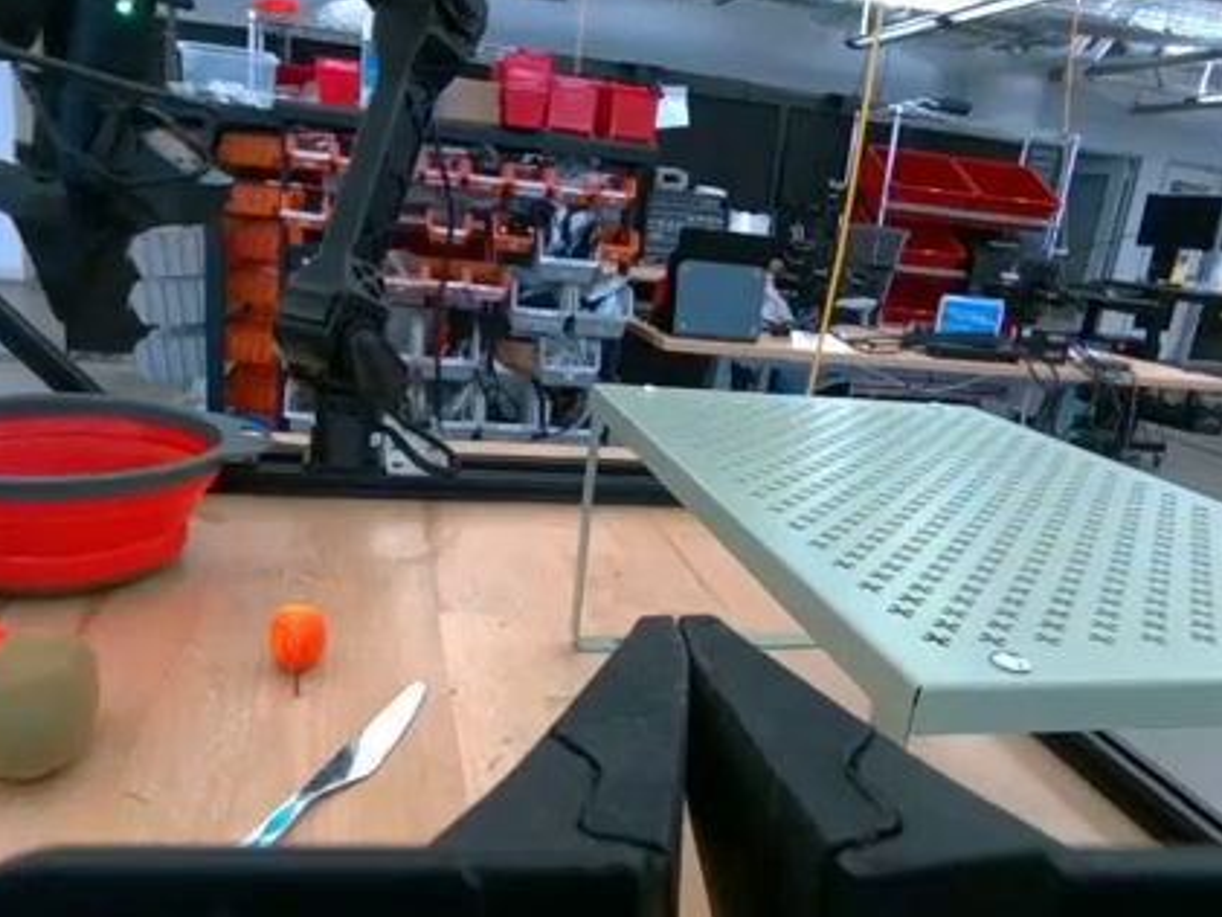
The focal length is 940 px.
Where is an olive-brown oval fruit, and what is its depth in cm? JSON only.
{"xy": [33, 700], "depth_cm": 36.4}
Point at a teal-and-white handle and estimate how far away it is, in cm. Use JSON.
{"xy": [291, 808], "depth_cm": 37.0}
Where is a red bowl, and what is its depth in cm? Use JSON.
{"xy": [44, 486], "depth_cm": 48.0}
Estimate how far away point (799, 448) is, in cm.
40.6
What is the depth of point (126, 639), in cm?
49.1
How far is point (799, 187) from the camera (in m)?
5.081
